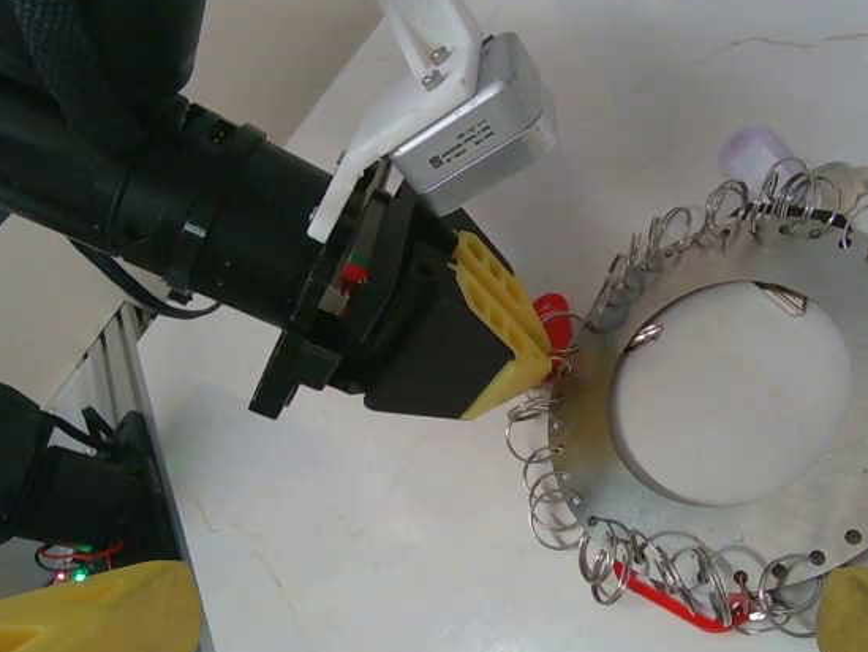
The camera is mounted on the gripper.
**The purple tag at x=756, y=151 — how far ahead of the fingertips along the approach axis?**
It's 20.8 centimetres.

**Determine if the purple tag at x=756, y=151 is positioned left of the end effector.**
No.

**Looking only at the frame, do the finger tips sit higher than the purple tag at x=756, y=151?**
No.

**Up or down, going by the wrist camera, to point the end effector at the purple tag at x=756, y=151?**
Up in the wrist-cam view.

